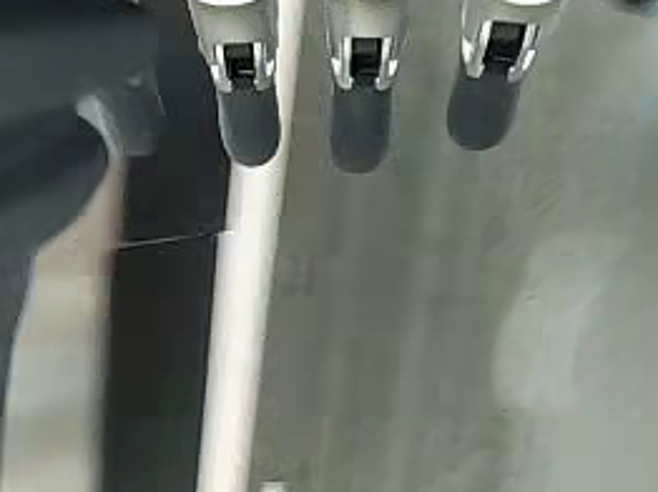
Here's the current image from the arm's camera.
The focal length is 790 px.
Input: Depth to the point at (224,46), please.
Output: The depth is 161 millimeters.
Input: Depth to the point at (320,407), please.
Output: The depth is 826 millimeters.
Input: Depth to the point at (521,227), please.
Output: The depth is 686 millimeters.
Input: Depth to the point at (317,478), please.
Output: The depth is 844 millimeters.
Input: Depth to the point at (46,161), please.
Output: The depth is 69 millimeters.
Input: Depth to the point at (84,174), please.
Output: The depth is 74 millimeters.
